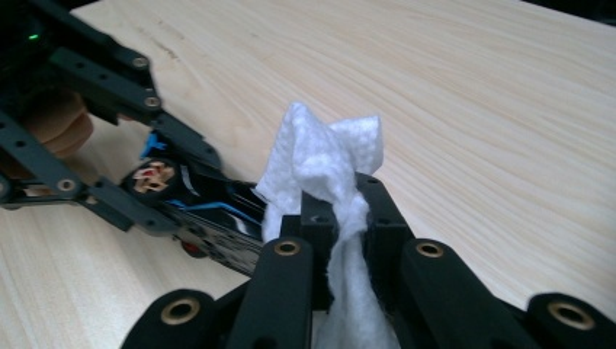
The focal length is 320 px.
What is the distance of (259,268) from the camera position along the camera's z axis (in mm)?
62

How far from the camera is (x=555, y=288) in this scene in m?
0.162

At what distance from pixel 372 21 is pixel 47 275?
0.355m

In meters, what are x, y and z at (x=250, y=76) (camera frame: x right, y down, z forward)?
(-0.052, -0.090, 0.290)

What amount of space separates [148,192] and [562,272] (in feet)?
0.695

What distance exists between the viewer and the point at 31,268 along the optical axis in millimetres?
183

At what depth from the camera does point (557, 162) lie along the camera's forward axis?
0.697ft

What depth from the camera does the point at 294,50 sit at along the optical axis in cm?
31.4

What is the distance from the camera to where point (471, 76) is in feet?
0.902

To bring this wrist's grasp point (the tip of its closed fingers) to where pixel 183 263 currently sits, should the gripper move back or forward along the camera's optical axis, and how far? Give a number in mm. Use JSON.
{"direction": "forward", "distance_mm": 68}

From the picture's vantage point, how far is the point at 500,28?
32.3 centimetres

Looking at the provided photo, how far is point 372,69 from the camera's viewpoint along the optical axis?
0.288m

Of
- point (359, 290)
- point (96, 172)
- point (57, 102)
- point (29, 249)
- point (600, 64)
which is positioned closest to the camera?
point (359, 290)

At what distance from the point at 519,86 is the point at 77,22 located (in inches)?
12.15

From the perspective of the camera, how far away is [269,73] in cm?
29.2

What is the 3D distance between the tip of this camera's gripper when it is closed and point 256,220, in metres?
0.032

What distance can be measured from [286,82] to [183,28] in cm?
16.3

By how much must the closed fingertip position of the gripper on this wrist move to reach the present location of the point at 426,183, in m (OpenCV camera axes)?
(0.069, 0.000, 0.094)

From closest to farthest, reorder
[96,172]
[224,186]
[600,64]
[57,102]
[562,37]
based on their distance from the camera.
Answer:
[224,186], [57,102], [96,172], [600,64], [562,37]

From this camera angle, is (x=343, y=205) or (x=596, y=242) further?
(x=596, y=242)

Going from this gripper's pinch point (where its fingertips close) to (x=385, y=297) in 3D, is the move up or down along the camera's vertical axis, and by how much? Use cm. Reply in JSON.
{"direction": "down", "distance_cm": 2.4}

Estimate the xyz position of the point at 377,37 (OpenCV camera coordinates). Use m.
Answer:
(0.071, -0.140, 0.322)

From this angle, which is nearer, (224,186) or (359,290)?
(359,290)

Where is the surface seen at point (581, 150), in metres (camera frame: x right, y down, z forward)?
(0.190, -0.016, 0.217)

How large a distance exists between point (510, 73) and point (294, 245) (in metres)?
0.292

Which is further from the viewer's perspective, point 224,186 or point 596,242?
point 596,242
